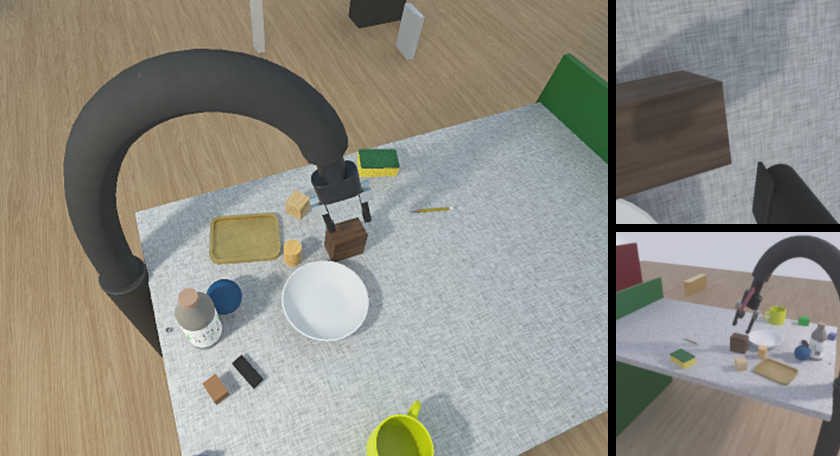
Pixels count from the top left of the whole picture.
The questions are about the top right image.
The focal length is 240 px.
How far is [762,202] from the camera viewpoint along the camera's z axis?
0.087 metres

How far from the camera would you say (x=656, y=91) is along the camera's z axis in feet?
0.400

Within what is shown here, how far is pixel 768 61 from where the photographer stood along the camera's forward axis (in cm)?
21.8

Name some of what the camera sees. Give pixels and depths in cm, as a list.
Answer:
- block (656, 130): 11.5 cm

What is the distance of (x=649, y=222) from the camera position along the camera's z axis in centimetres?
17.0

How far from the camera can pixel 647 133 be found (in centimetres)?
11.3

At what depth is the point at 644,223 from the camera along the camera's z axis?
17.6 centimetres
